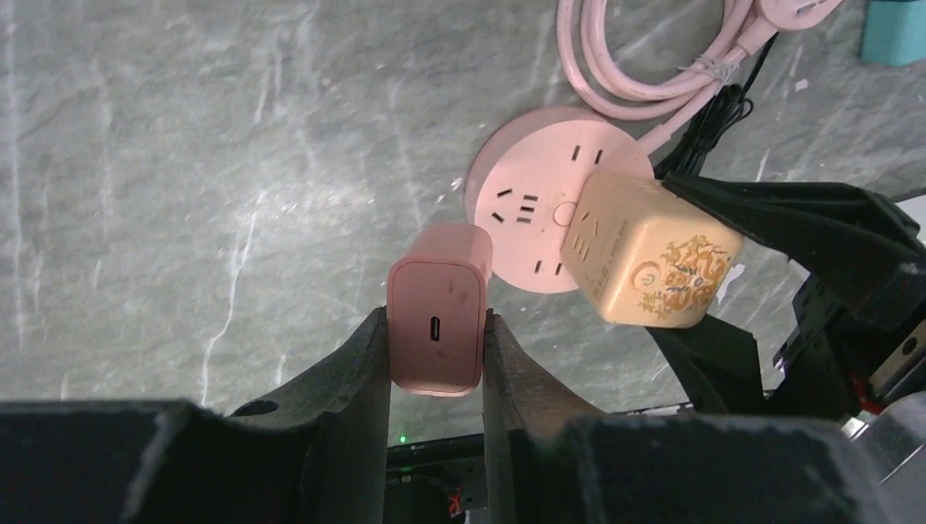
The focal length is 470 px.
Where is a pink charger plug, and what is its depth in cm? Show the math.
Pixel: (438, 277)
Edge pixels: (386, 304), (485, 313)
Size in the image = sqrt((485 - 386)^2 + (313 - 304)^2) = 99 px
Real size ≈ 2.7 cm
Depth = focal length * real size / size in the image = 470 * 2.7 / 99 = 12.8 cm
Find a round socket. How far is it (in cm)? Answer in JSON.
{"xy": [538, 158], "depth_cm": 23.3}
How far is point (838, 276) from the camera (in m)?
0.156
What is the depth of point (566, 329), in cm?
33.3
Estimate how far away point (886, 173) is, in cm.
31.0
